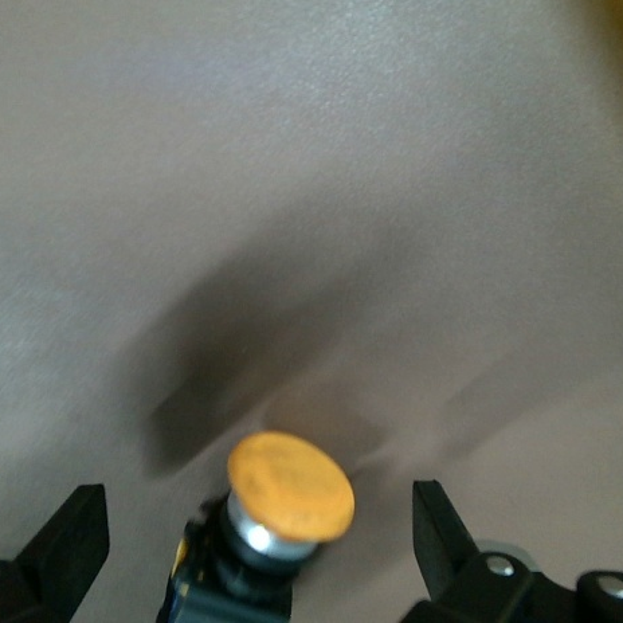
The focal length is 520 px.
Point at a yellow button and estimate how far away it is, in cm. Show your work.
Position in the image: (293, 489)
Edges: (234, 450), (349, 525)
Size in the image = √((349 - 234)² + (525 - 450)²) = 137 px
True size ≈ 3.8 cm
Distance from the camera = focal length × true size / size in the image = 520 × 3.8 / 137 = 14.4 cm
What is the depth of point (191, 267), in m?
0.149
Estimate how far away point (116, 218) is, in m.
0.144
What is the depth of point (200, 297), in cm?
15.1
